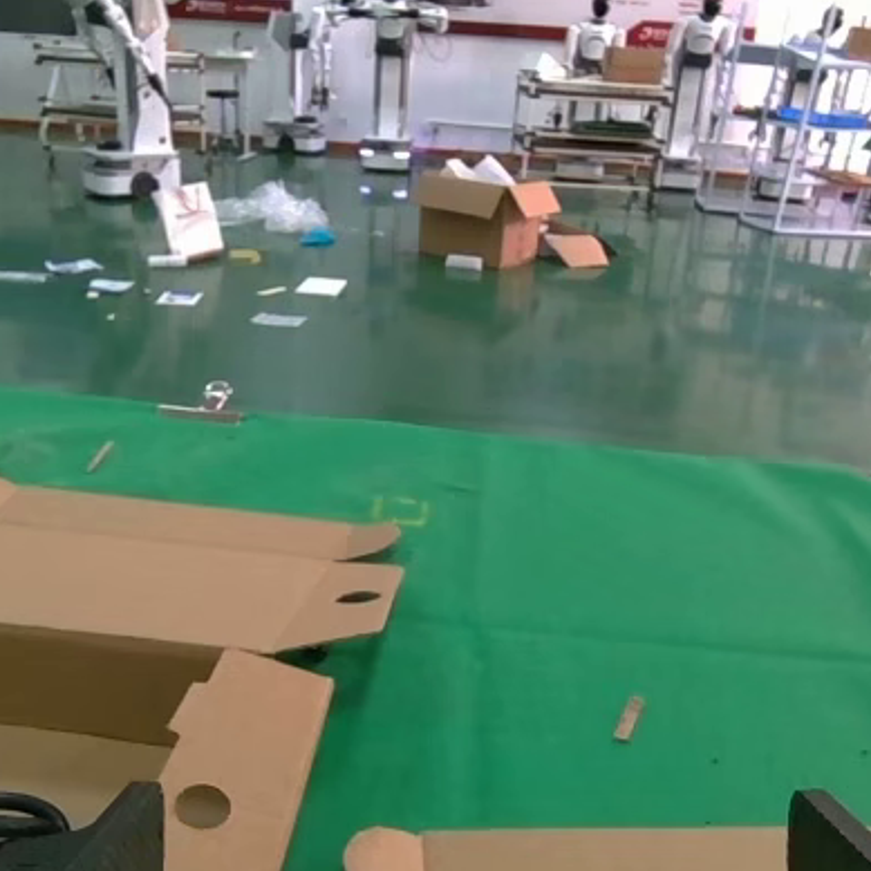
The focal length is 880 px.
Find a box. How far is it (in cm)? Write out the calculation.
Location: (480, 220)
Opposite edges: (422, 217), (540, 227)
Size in pixels = sqrt((540 - 422)**2 + (227 - 217)**2) = 118 px
Real size ~ 55.8 cm
Distance = focal length * real size / size in pixels = 880 * 55.8 / 118 = 416.1 cm
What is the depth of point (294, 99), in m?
5.662
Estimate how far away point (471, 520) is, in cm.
61.8
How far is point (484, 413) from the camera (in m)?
2.692
